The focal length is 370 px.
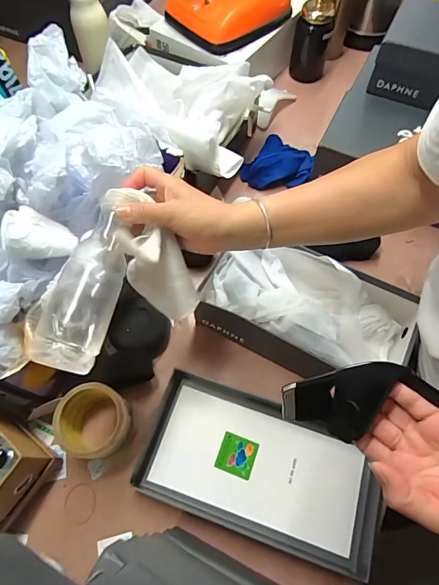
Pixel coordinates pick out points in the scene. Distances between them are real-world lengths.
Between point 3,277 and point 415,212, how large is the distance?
459 mm

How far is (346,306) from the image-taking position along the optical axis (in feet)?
1.851

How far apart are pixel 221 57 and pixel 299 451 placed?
0.714m

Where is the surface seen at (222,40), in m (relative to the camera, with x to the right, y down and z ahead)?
(0.006, -0.494, 0.727)

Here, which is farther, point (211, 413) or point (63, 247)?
point (211, 413)

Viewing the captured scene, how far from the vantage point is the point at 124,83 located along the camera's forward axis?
0.570m

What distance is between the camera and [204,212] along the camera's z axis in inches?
14.90

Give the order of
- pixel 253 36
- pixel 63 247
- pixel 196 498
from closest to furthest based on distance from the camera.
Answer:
pixel 63 247 < pixel 196 498 < pixel 253 36

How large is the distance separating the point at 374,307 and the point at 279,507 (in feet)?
1.014

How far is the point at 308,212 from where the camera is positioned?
1.277ft

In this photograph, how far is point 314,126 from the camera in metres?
0.795

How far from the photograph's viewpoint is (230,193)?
72.2 centimetres

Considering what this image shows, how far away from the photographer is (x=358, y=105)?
69.9cm

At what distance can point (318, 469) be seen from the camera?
50.3cm

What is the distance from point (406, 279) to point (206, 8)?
24.22 inches

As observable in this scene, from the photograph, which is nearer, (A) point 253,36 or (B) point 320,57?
(A) point 253,36

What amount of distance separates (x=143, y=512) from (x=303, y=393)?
12.02 inches

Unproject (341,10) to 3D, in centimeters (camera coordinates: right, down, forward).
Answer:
(27.0, -62.4, 82.2)

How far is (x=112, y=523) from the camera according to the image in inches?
18.98

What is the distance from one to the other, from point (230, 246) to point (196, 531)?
36.3 centimetres

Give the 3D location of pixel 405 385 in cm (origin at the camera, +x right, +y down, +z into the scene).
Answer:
(15.6, 7.8, 31.1)

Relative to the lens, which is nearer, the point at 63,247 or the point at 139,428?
the point at 63,247

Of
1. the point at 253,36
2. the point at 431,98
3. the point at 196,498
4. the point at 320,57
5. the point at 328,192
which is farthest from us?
the point at 320,57
